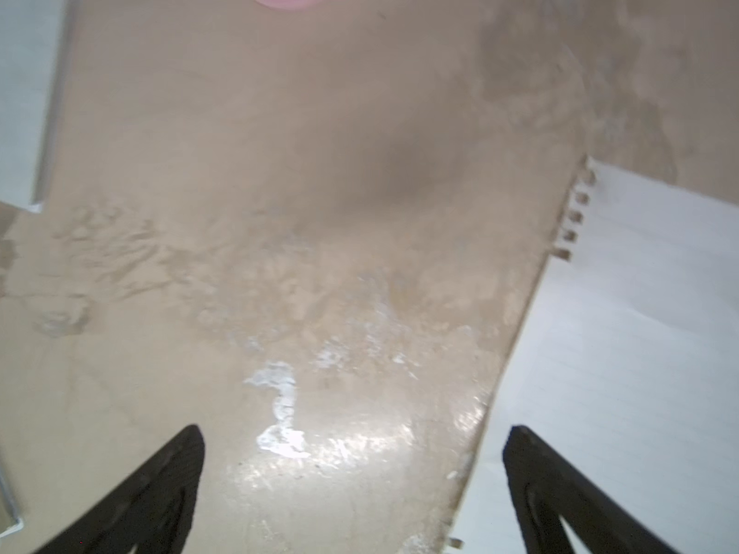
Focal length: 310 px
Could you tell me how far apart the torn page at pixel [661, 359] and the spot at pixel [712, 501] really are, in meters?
0.078 m

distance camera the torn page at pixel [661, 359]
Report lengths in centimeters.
17.3 cm

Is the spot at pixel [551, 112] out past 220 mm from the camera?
no

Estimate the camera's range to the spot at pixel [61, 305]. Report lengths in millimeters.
203 mm

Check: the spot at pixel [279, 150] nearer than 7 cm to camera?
no

